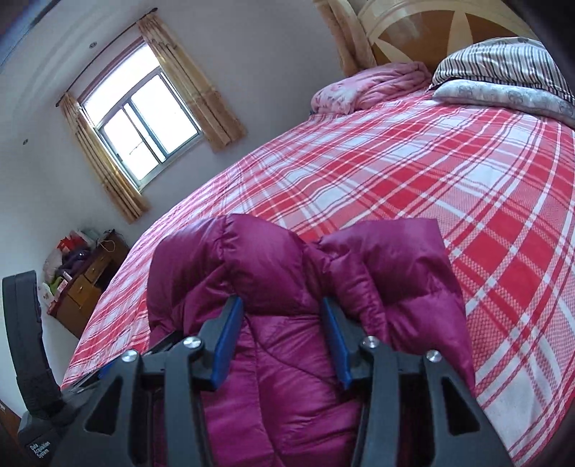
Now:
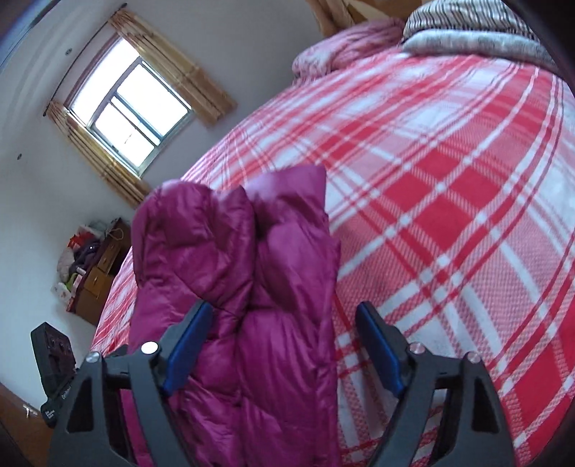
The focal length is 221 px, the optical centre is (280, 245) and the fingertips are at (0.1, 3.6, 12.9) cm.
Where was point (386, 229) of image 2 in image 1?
[477, 290]
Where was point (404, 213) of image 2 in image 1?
[489, 275]
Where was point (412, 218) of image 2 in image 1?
[496, 279]
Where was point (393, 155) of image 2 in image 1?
[463, 212]
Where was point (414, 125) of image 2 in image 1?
[473, 182]
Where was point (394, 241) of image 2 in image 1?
[485, 302]
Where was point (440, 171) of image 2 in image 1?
[510, 233]
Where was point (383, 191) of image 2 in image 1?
[464, 250]
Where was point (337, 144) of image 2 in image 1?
[394, 191]
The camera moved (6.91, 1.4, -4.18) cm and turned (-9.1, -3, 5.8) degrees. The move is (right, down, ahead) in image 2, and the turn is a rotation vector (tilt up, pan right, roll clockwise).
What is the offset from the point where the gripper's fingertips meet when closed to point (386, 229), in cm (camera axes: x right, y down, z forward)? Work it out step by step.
Same point in image 1: (477, 290)
Lens distortion: too large to triangulate
Depth ≈ 15.3 cm
Right of the camera ≈ 8.1 cm
Down from the camera ≈ -1.2 cm
From the fingertips = (right, down, depth) - fingertips = (8.1, -1.2, 15.3) - (0.1, 3.6, 12.9) = (8.0, -4.8, 2.4) cm
Is that point where the fingertips would close? no
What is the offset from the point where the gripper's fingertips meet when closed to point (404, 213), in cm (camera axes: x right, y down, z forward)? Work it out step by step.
Same point in image 1: (489, 275)
Lens distortion: too large to triangulate
Depth ≈ 15.0 cm
Right of the camera ≈ 9.6 cm
Down from the camera ≈ -2.4 cm
From the fingertips = (right, down, depth) - fingertips = (9.6, -2.4, 15.0) - (0.1, 3.6, 12.9) = (9.5, -6.0, 2.1) cm
Is that point where the fingertips would close? no
